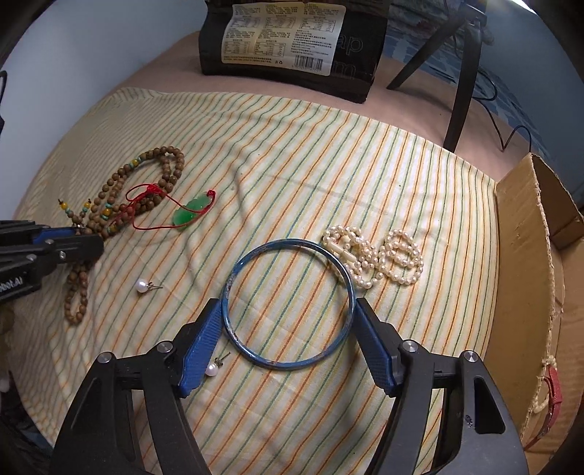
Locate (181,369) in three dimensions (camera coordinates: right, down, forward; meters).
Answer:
(-0.036, 0.043, 0.062)

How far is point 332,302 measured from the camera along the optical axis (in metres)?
0.12

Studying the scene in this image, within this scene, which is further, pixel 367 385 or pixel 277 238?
pixel 277 238

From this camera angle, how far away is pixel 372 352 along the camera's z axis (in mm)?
80

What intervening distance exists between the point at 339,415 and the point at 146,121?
0.31m

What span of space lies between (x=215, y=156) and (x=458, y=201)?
199 mm

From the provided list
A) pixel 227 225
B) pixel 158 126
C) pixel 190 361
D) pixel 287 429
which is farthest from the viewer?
pixel 158 126

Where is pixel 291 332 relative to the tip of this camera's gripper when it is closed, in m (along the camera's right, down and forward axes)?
(0.001, 0.010, -0.019)

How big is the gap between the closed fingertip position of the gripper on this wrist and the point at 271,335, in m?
0.03

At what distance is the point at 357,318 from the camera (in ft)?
0.34

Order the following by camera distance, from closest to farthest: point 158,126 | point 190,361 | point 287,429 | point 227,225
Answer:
1. point 190,361
2. point 287,429
3. point 227,225
4. point 158,126

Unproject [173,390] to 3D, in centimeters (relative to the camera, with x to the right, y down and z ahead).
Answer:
(-3.6, 4.6, 5.3)

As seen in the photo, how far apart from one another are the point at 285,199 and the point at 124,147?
18.5 centimetres

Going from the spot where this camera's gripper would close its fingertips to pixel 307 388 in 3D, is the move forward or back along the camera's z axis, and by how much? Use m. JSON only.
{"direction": "back", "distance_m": 0.031}

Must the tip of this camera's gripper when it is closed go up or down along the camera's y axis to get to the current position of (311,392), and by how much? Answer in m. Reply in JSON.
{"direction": "down", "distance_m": 0.040}

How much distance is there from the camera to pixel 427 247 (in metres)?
0.13

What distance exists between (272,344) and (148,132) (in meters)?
0.23

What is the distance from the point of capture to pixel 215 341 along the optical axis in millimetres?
96

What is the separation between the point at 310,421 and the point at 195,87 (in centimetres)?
34.3

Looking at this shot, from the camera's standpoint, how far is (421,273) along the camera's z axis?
0.398ft

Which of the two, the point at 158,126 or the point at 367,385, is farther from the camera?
the point at 158,126

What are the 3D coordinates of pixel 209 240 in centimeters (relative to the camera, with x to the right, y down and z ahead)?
(-4.8, -0.1, 13.2)

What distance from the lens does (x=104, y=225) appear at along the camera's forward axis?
0.13 metres

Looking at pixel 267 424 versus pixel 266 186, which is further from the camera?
pixel 266 186

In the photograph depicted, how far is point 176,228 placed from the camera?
0.14 metres

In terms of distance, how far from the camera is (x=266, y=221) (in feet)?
0.45

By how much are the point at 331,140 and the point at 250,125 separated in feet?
0.23
